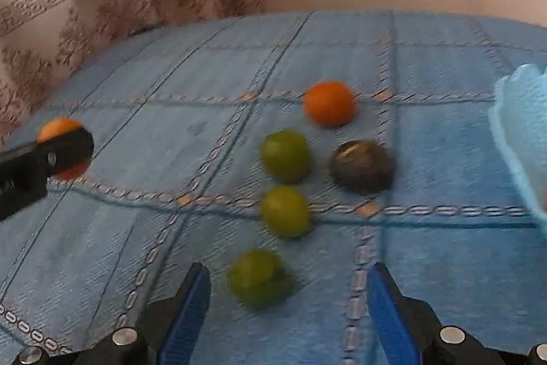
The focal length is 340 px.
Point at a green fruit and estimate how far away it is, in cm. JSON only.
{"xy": [284, 154], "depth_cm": 21.4}
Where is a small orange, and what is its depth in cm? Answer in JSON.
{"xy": [330, 103], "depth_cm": 24.8}
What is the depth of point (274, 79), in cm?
33.3
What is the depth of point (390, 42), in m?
0.36
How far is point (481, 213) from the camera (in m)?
0.18
